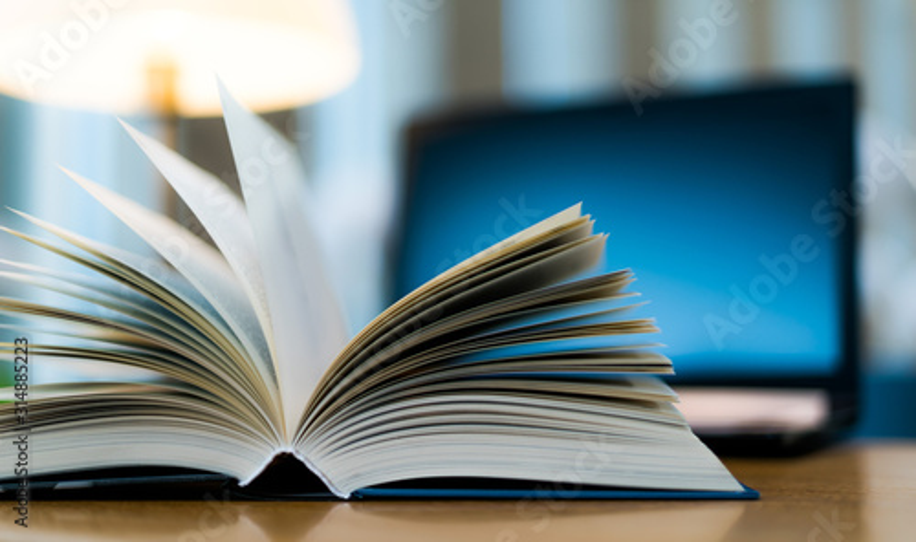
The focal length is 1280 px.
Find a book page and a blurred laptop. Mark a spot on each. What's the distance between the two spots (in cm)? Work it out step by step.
Book page: pixel (286, 257), depth ≈ 57.4 cm
Blurred laptop: pixel (682, 237), depth ≈ 83.8 cm
Difference in the image plane ≈ 22.4 cm
Depth difference = 83.8 - 57.4 = 26.4 cm
Straight-line distance = √(difference in the image plane² + depth difference²) = √(22.4² + 26.4²) = 34.6 cm
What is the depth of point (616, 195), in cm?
86.5
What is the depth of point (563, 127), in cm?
90.6
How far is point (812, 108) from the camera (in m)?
0.820
